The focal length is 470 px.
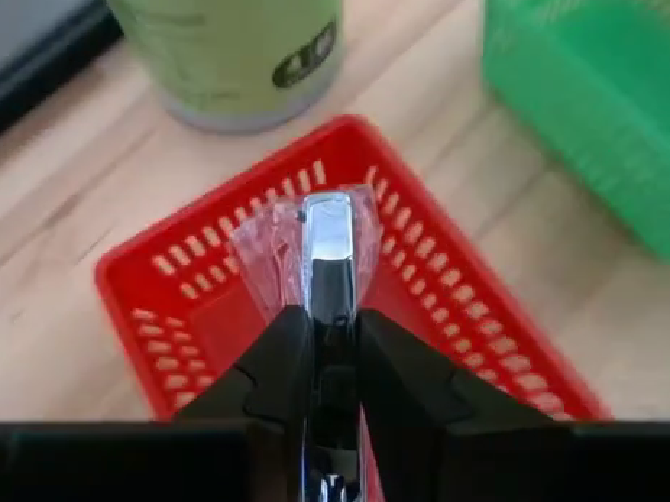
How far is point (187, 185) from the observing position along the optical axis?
22.8cm

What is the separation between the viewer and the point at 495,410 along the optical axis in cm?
6.3

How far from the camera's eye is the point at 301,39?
0.197 metres

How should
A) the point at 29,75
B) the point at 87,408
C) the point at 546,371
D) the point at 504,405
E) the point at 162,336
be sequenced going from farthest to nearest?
the point at 29,75
the point at 87,408
the point at 162,336
the point at 546,371
the point at 504,405

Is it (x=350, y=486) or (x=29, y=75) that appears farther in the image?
(x=29, y=75)

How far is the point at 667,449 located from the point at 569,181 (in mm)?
211

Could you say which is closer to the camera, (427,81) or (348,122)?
(348,122)

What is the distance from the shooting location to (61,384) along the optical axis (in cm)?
19.7

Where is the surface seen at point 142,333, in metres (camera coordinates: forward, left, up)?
(0.156, 0.067, -0.029)

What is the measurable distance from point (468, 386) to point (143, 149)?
217 mm

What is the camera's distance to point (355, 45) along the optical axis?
0.837ft

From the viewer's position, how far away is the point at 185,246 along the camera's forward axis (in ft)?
0.564

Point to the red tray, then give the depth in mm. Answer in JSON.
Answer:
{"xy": [203, 294], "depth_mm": 199}

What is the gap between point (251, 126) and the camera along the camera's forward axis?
0.229 metres

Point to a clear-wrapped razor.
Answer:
(321, 243)

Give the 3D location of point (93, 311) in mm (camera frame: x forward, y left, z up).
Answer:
(207, 112, -28)

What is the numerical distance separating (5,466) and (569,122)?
0.725ft

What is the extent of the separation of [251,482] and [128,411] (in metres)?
0.182

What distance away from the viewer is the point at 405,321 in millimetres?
190
